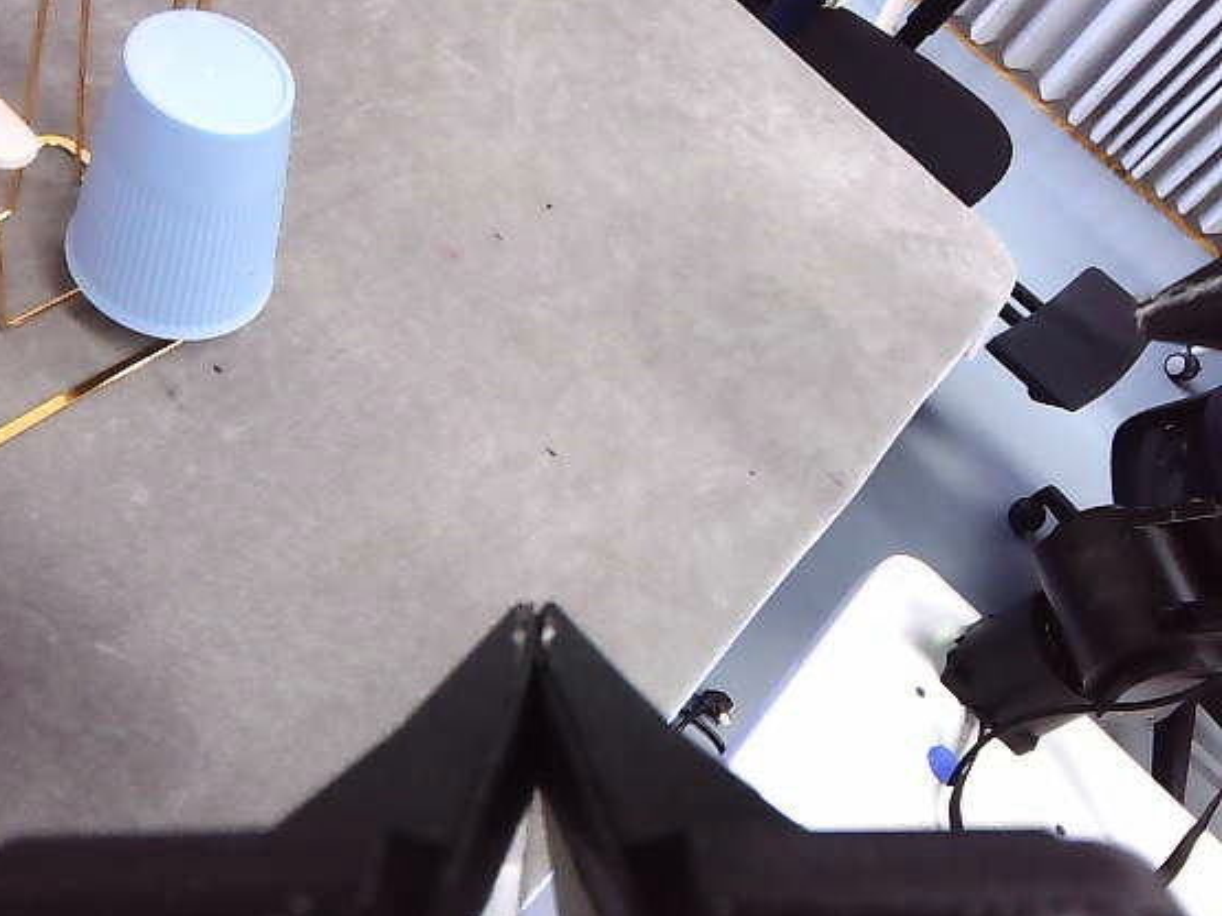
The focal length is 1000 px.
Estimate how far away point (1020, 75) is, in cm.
309.1
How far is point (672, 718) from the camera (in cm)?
45.5
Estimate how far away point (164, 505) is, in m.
0.409
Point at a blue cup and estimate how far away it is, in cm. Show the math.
Location: (177, 219)
Edges: (160, 337), (200, 12)
Size in the image = √((200 − 160)² + (337 − 12)²) = 327 px
Real size ≈ 13.0 cm
Distance = focal length × real size / size in the image = 1000 × 13.0 / 327 = 39.8 cm
